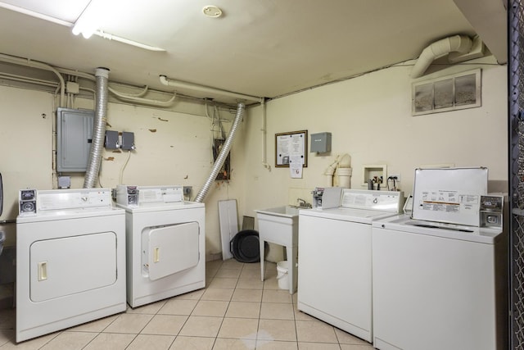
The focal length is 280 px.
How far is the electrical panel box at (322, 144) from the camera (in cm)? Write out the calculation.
Endpoints: (321, 132), (321, 153)
True size ≈ 24.2 cm
Apparent size = 153 − 132 = 21 px
Depth = focal length × true size ÷ apparent size = 280 × 24.2 ÷ 21 = 322.7 cm
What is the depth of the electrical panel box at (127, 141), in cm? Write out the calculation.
Endpoints: (127, 131), (127, 151)
True size ≈ 22.3 cm
Apparent size = 151 − 131 = 20 px
Depth = focal length × true size ÷ apparent size = 280 × 22.3 ÷ 20 = 312.2 cm
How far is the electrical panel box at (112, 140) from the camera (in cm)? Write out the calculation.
Endpoints: (111, 130), (111, 150)
True size ≈ 22.0 cm
Apparent size = 150 − 130 = 20 px
Depth = focal length × true size ÷ apparent size = 280 × 22.0 ÷ 20 = 308.0 cm
